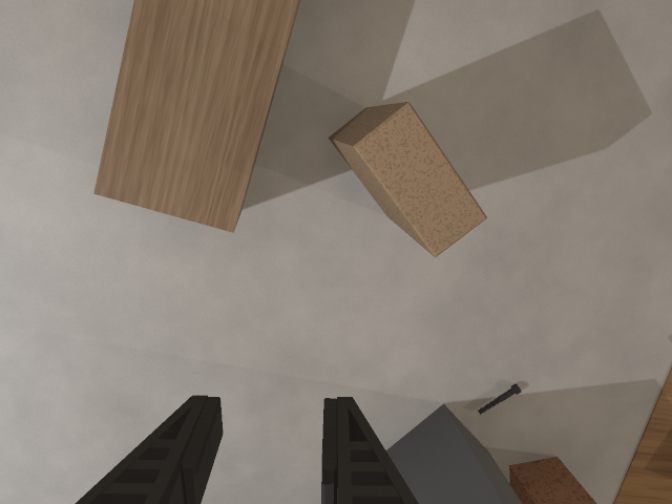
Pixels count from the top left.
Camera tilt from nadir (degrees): 17
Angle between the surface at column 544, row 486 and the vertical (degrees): 0
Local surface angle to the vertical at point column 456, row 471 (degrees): 0
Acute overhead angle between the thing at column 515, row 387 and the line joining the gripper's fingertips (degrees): 34
